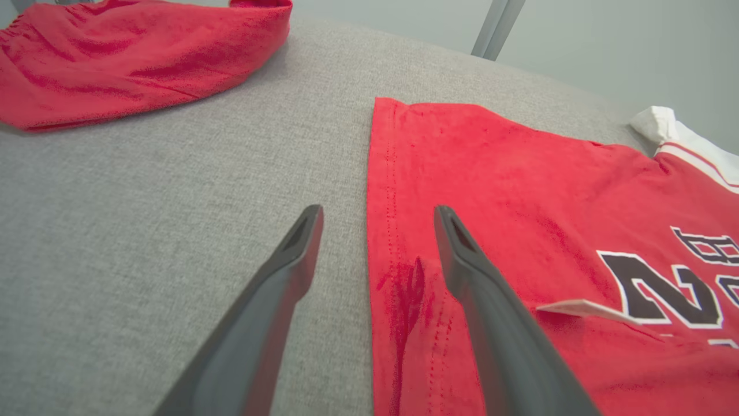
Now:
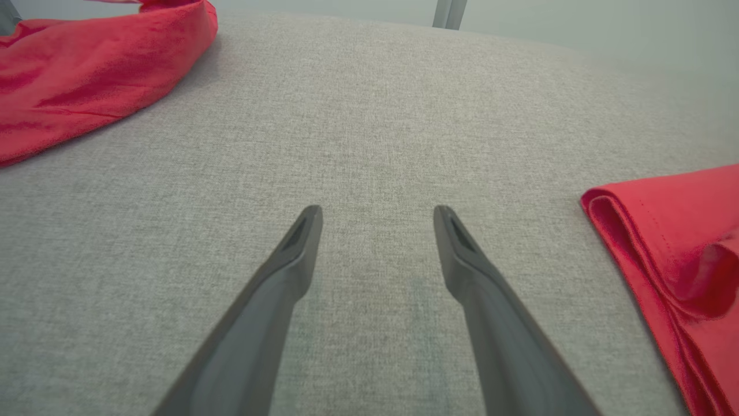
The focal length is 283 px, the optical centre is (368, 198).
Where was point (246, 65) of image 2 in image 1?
[311, 67]
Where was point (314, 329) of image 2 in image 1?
[368, 320]
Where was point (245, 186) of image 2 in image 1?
[311, 180]
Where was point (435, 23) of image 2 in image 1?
[474, 51]
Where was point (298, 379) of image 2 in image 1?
[351, 363]
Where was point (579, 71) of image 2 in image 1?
[615, 122]
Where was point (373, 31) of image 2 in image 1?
[426, 53]
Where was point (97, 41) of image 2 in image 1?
[193, 26]
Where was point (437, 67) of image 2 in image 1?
[485, 98]
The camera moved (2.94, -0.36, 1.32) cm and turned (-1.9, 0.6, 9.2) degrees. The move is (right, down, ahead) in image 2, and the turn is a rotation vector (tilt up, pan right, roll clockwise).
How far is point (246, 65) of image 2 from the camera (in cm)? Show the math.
In image 1: (311, 67)
Lens distortion: small
Corrected for the turn = (311, 67) rotated by (1.9, -0.6, -9.2) degrees = (286, 66)
Disparity in x = 286 - 246 = 40 px
Pixels from centre = 286 - 368 = -82 px
Depth = (focal length · move right - pixels from centre · move ahead) / disparity = (283 · 2.94 - (-82) · 1.32) / 40 = (832.02 - (-108.24)) / 40 = 940.26 / 40 = 23.5 cm
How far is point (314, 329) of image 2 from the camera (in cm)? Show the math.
In image 1: (368, 320)
Lens distortion: small
Corrected for the turn = (368, 320) rotated by (1.9, -0.6, -9.2) degrees = (384, 308)
Disparity in x = 384 - 314 = 70 px
Pixels from centre = 384 - 368 = 16 px
Depth = (focal length · move right - pixels from centre · move ahead) / disparity = (283 · 2.94 - 16 · 1.32) / 70 = (832.02 - 21.12) / 70 = 810.9 / 70 = 11.6 cm
